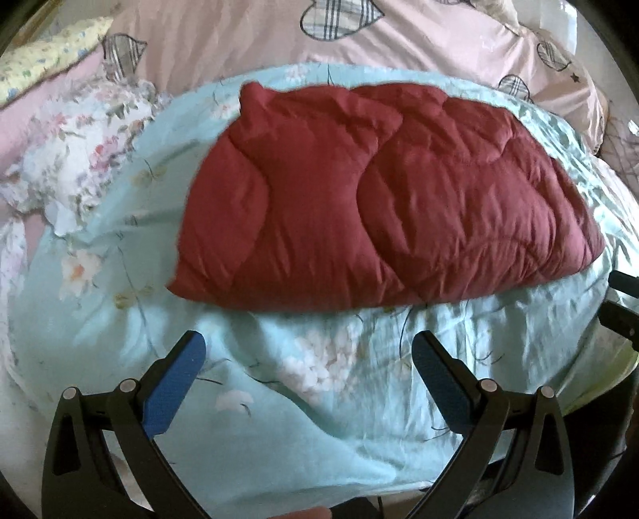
How far do you reckon the point at (276, 246) is from the point at (421, 224)?
A. 9.6 centimetres B. 67.7 centimetres C. 18.4 centimetres D. 35.3 centimetres
A.

Say how far the point at (156, 177) is from the point at (382, 464).
A. 70.9 centimetres B. 48.5 centimetres
B.

Distance from the point at (486, 276) to the point at (263, 262)?
A. 16.9 centimetres B. 8.5 centimetres C. 33.3 centimetres
A.

is the point at (156, 177) behind the point at (421, 224) depth-wise
A. No B. Yes
B.

